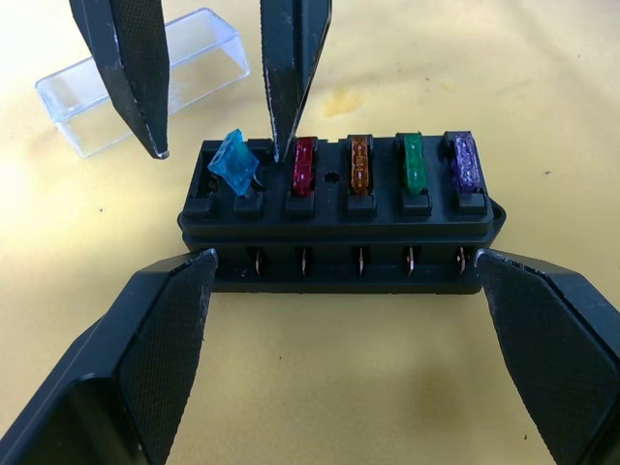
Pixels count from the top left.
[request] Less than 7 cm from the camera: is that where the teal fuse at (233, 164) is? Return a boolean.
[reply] false
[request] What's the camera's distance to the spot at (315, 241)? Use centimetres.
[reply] 11.8 cm
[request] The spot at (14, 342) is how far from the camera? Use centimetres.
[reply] 13.0 cm
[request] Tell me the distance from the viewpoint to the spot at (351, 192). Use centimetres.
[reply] 11.8 cm
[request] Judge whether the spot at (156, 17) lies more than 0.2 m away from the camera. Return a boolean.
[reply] false
